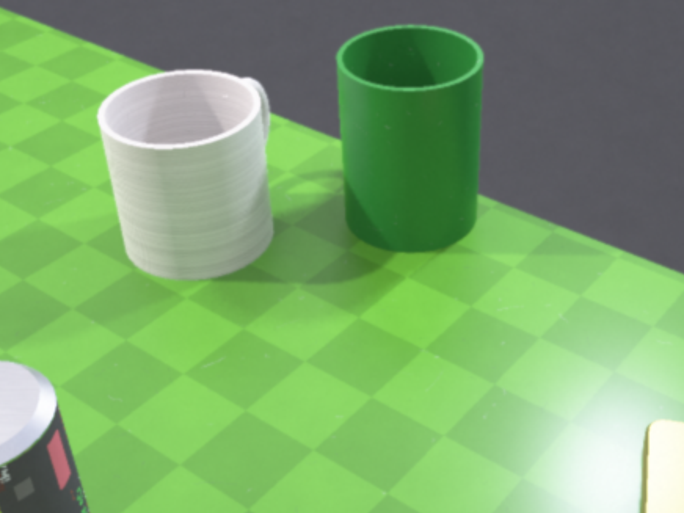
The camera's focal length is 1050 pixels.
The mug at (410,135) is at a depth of 58 cm.
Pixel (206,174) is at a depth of 58 cm.
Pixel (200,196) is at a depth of 59 cm.
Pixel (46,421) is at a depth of 35 cm.
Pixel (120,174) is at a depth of 59 cm.
